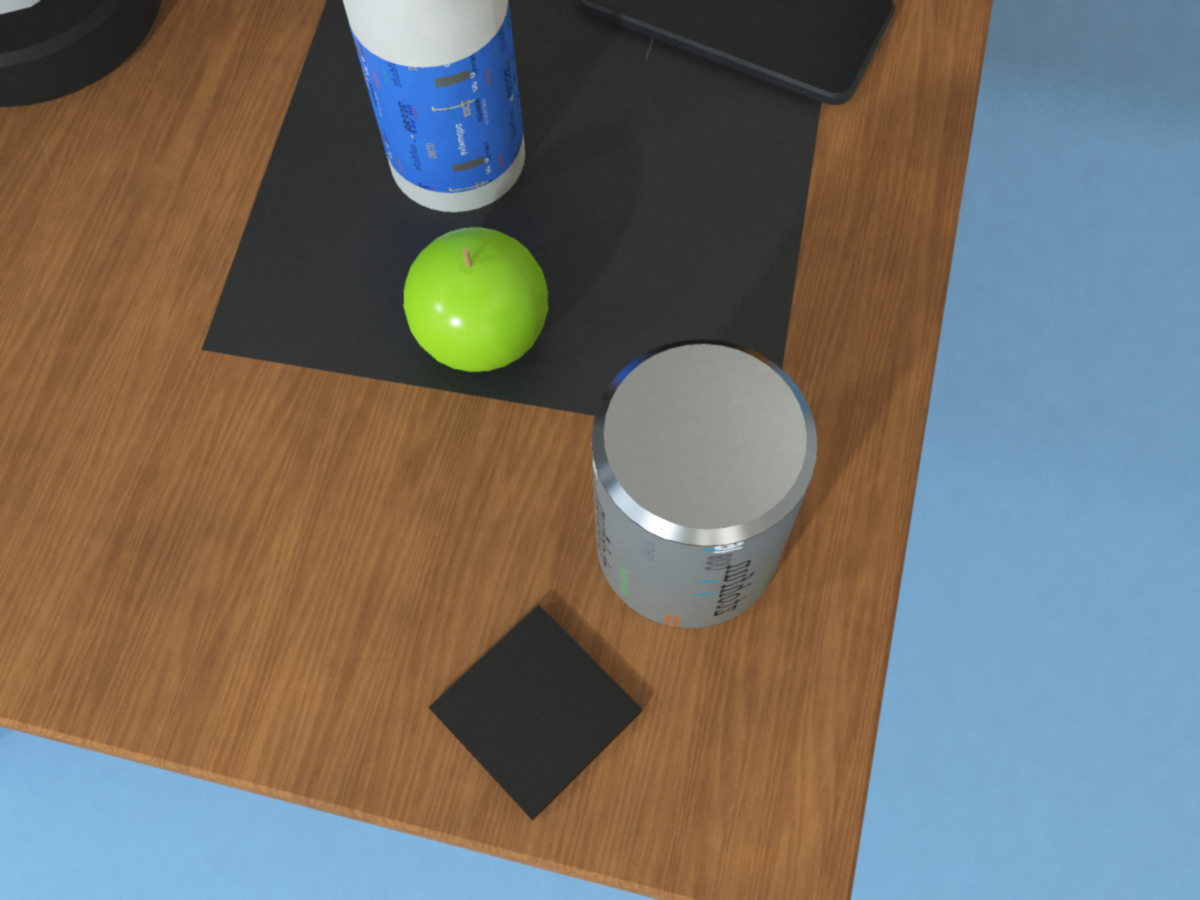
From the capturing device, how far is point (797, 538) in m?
0.497

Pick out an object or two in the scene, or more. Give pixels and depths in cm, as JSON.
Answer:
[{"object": "can", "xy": [698, 479], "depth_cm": 38.9}]

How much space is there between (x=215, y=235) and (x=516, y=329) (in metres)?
0.165

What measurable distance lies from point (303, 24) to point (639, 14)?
168 millimetres

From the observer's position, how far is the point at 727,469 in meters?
0.391

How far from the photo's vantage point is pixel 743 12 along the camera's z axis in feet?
1.952

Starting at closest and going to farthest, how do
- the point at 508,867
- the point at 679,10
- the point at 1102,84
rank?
1. the point at 679,10
2. the point at 508,867
3. the point at 1102,84

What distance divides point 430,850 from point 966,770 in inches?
18.26

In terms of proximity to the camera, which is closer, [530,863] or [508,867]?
[530,863]

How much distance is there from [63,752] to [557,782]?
0.772m

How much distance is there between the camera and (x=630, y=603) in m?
0.476

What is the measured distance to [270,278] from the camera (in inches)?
21.60

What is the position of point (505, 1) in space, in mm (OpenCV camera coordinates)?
(-37, -176, 477)

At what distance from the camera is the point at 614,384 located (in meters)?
0.406

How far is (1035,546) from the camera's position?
1126 mm

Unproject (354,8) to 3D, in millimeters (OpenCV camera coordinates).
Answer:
(-93, -167, 460)

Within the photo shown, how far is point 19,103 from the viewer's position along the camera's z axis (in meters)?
0.583

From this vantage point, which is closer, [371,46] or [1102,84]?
[371,46]
